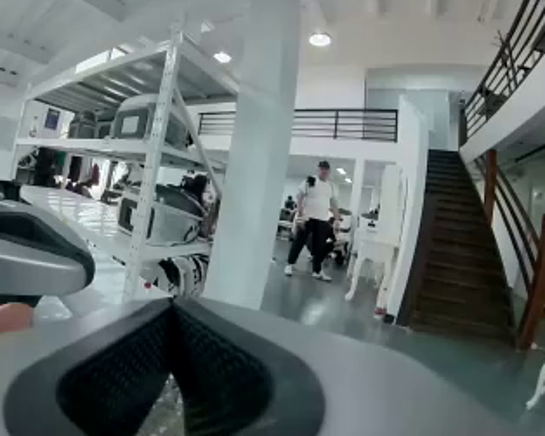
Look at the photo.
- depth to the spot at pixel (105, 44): 1.96 meters
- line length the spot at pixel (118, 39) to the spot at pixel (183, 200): 2.01 meters
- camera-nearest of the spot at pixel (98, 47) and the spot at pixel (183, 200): the spot at pixel (183, 200)
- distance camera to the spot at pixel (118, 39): 1.88 meters
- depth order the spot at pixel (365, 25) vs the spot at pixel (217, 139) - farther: the spot at pixel (217, 139)
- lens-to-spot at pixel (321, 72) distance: 6.84 meters
